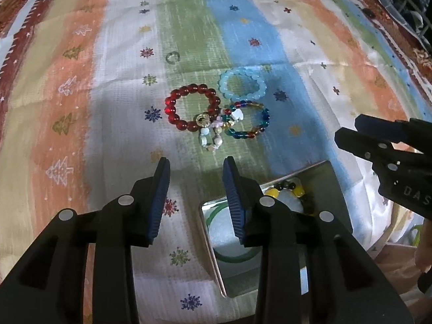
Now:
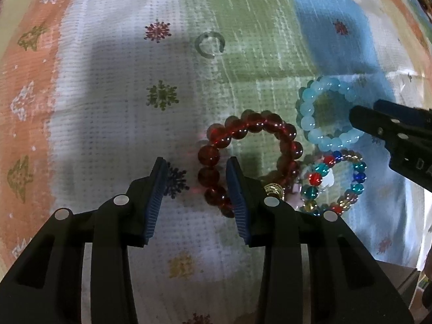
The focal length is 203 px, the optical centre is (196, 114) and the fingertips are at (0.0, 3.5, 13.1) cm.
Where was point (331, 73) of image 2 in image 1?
[241, 66]
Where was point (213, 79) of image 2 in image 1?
[174, 72]
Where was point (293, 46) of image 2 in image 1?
[219, 55]
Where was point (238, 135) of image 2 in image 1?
[185, 94]
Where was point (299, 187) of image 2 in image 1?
[220, 118]
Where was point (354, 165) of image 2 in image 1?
[260, 111]
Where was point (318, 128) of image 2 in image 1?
[230, 91]
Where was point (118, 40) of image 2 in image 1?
[127, 57]
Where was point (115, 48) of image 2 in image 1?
[125, 60]
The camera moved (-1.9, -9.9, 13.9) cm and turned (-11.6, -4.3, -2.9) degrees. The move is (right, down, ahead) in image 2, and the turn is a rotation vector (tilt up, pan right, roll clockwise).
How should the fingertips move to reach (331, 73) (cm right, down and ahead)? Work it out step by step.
In image 1: (241, 66)
Lens distortion: too large to triangulate
Depth ≈ 15.1 cm
Right of the camera ≈ 12.2 cm
Down from the camera ≈ -3.7 cm
From the fingertips = (right, down, depth) − fingertips = (12.2, -3.7, 15.1) − (0.0, 3.5, 13.1) = (12.2, -7.2, 2.0) cm
Is that point where the fingertips would close? no
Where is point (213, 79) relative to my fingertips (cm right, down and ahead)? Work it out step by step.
In image 1: (174, 72)
Lens distortion: small
With the camera's turn undone = (174, 72) rotated by (11.6, 4.3, 2.9) degrees = (192, 26)
Shift in y = 26 − 79 = -53 px
Pixels from centre = 26 − 114 = -88 px
Depth = (focal length × move down − pixels from centre × move ahead) / shift = (203 × (-9.9) − (-88) × 13.9) / (-53) = (-2009.7 − (-1223.2)) / (-53) = -786.5 / (-53) = 14.8 cm
Right of the camera = (x − centre x) × depth / focal length = (213 − 196) × 14.8 / 203 = 1.2 cm
Down from the camera = (y − centre y) × depth / focal length = (79 − 114) × 14.8 / 203 = -2.6 cm
From the fingertips = (right, down, depth) − fingertips = (1.2, -2.6, 14.8) − (0.0, 3.5, 13.1) = (1.2, -6.1, 1.7) cm
Is that point where the fingertips would close? no
